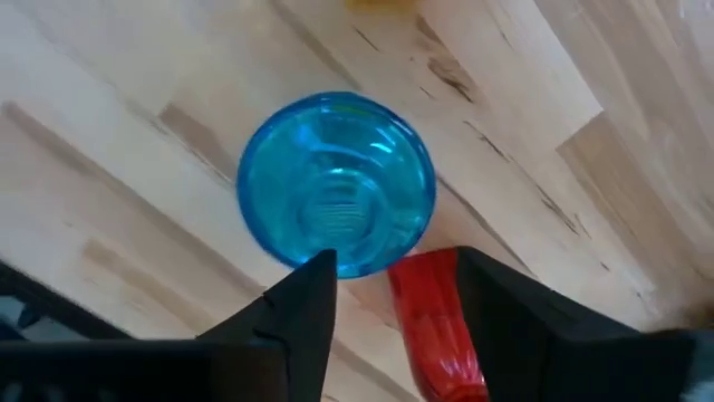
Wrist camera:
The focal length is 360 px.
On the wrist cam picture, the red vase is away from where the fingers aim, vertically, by 5.9 cm down.
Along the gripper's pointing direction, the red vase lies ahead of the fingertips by 8.8 cm.
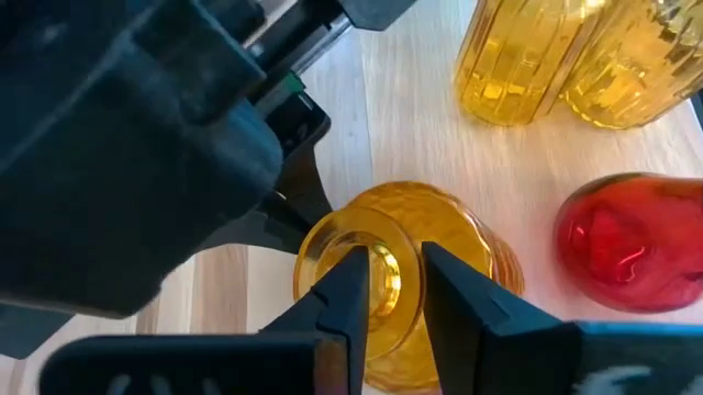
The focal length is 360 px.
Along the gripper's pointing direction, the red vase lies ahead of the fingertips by 4.7 cm.
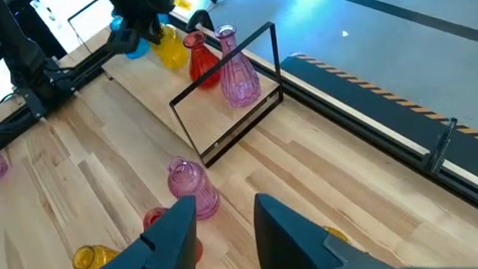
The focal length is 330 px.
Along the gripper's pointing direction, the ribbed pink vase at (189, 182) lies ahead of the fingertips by 33.5 cm.
